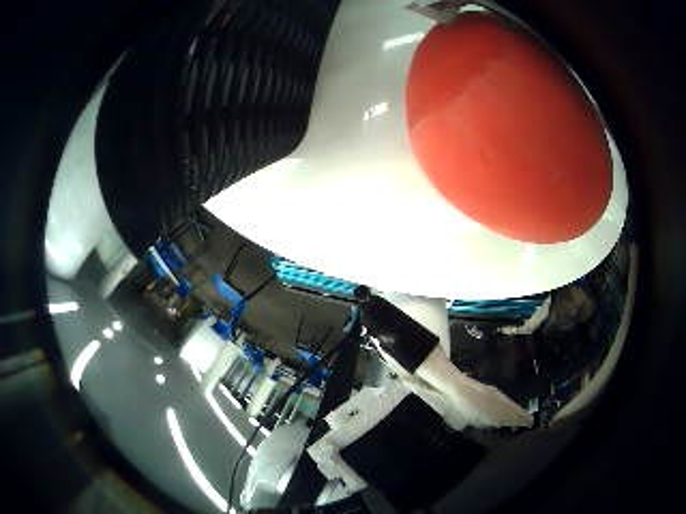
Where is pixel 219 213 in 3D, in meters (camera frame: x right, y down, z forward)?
(-0.191, -0.065, 0.216)

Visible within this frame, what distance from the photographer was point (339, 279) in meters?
0.30

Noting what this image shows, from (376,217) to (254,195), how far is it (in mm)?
143

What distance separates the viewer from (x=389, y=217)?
13.7 centimetres

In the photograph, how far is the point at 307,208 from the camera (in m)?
0.16

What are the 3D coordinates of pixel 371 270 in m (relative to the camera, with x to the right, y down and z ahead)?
(0.037, 0.019, 0.185)

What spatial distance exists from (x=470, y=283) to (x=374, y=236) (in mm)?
121

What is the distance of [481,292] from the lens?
0.482 ft

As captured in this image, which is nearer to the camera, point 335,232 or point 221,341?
point 335,232

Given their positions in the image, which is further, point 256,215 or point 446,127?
point 256,215

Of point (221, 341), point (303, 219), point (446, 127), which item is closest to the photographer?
point (446, 127)

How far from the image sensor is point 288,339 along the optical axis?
3.19 meters

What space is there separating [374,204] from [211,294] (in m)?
5.18

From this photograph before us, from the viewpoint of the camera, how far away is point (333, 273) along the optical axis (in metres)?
0.21

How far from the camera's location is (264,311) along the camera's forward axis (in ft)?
8.60

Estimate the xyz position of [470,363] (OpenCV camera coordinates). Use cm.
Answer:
(182.2, 152.6, 156.8)

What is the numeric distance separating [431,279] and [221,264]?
2855mm

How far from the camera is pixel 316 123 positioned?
0.345 feet

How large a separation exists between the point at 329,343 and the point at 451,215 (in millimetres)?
2881

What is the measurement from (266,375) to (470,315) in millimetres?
6868

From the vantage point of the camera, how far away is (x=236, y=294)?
55.63 inches

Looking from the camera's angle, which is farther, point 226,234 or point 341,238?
point 226,234

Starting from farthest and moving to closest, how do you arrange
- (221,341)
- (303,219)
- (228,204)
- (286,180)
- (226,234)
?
(221,341) → (226,234) → (228,204) → (303,219) → (286,180)
